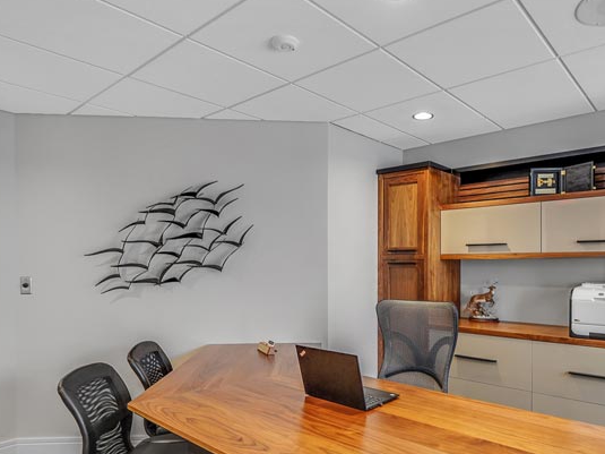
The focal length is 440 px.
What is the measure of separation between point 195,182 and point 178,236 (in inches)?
17.4

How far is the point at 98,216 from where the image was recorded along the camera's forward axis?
145 inches

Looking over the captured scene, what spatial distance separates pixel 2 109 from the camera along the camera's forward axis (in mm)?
3650

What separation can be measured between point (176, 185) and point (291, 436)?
104 inches

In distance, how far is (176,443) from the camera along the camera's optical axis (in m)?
2.26

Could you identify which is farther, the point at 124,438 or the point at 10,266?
the point at 10,266

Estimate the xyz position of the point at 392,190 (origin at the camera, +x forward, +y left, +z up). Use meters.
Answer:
(3.90, -0.83, 0.30)

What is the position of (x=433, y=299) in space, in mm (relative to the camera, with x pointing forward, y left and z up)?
(3619, -1136, -627)

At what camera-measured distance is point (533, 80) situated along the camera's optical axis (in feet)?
8.57

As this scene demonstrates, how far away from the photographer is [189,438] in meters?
1.50

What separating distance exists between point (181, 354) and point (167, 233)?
0.95 meters

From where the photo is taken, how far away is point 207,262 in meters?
3.65

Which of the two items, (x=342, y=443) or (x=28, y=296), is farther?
(x=28, y=296)

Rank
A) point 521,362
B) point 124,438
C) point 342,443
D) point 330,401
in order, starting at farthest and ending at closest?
1. point 521,362
2. point 124,438
3. point 330,401
4. point 342,443

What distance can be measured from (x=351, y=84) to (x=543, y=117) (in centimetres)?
158

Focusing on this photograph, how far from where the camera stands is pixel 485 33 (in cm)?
211

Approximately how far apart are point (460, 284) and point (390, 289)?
654 mm

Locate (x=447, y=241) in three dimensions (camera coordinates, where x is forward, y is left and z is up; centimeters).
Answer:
(366, -126, -14)

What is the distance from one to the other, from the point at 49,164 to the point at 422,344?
3.06m

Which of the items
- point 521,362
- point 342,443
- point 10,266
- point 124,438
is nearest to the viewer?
point 342,443

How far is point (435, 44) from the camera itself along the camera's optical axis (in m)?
2.26

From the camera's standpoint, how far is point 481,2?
6.19ft

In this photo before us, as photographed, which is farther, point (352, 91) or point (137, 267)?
point (137, 267)
